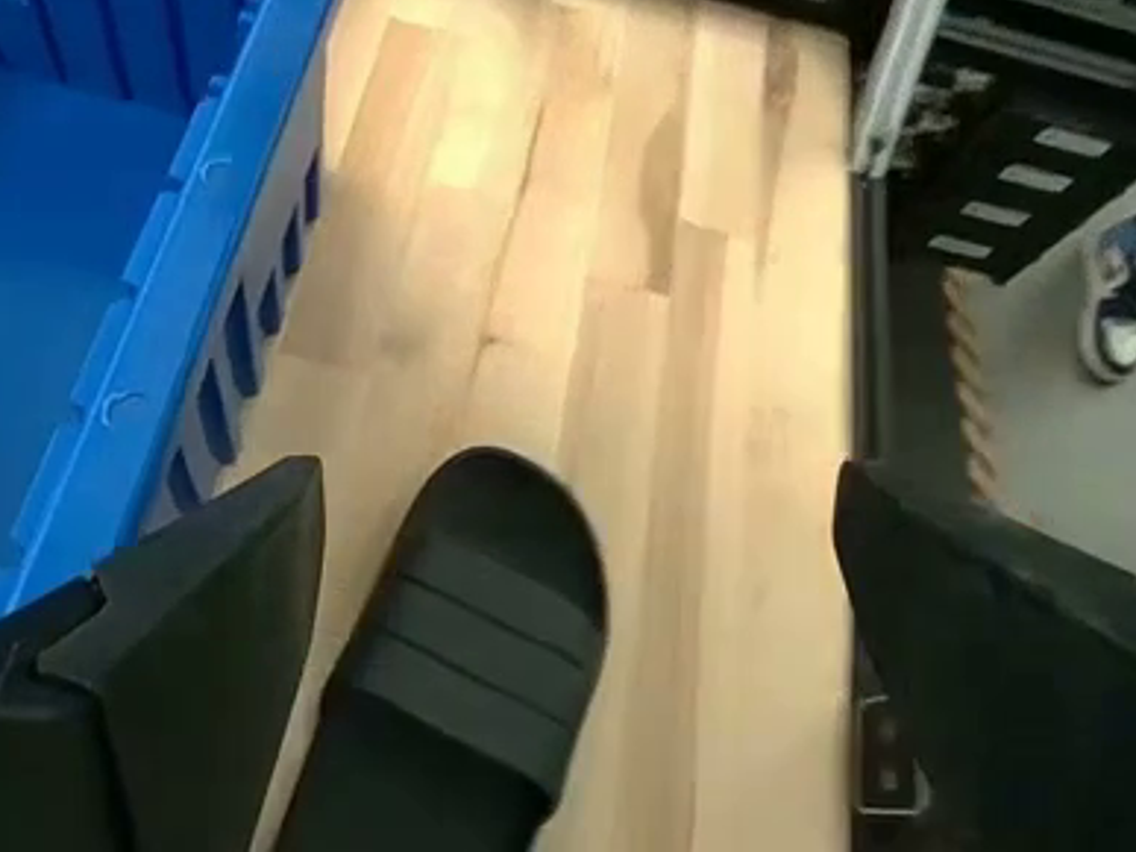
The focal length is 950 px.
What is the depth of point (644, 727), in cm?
38.3
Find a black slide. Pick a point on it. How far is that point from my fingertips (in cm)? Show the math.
Where the fingertips would meet: at (587, 499), depth ~ 11.0 cm
Black slide: at (462, 688), depth ~ 32.0 cm
Forward = object depth - fingertip depth = 32.0 - 11.0 = 21.0 cm
Right of the fingertips ~ -2.3 cm
Down from the fingertips ~ 10.1 cm
Total distance = sqrt(forward**2 + right**2 + down**2) = sqrt(21.0**2 + (-2.3)**2 + 10.1**2) = 23.4 cm
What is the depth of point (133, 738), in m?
0.061
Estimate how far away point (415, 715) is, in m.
0.311
